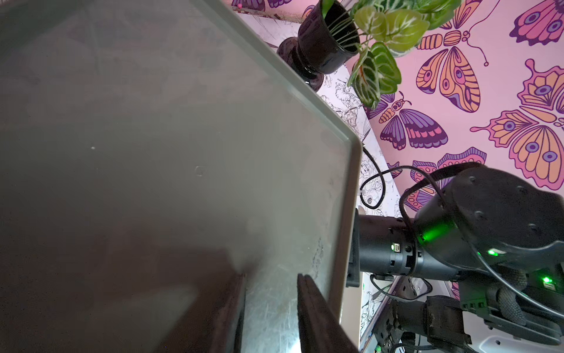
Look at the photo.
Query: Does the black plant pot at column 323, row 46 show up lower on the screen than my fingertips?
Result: No.
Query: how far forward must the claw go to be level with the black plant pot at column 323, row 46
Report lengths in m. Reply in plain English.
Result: Along the gripper's pointing direction, the black plant pot lies ahead of the fingertips by 0.280 m.
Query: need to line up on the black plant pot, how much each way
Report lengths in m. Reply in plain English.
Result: The horizontal and vertical correction to target the black plant pot is 0.075 m right and 0.113 m up.
